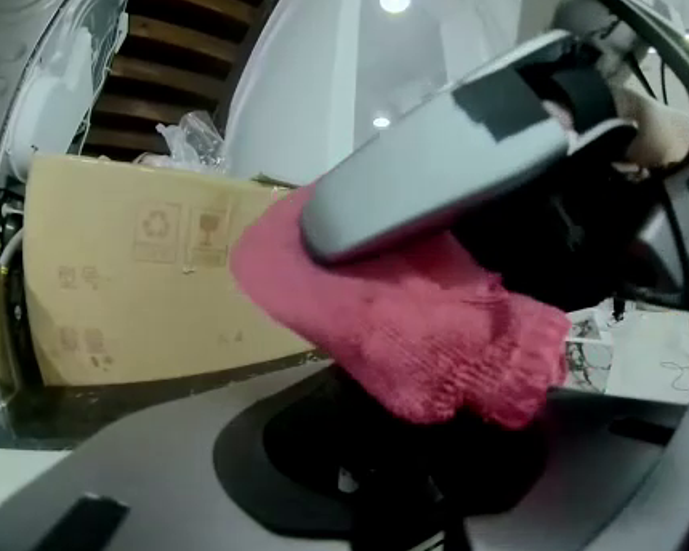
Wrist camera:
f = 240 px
How much farther than the spot at pixel 196,204 is the spot at pixel 257,92 from the camera? Say it as you would aloud.
One thousand eighteen millimetres

Looking at this photo, what's the depth of the spot at pixel 322,343? Say it as you would aloud.
Ninety-seven millimetres

Distance from the spot at pixel 322,343 to the spot at pixel 423,287? Say it as you would aloud.
Forty-five millimetres

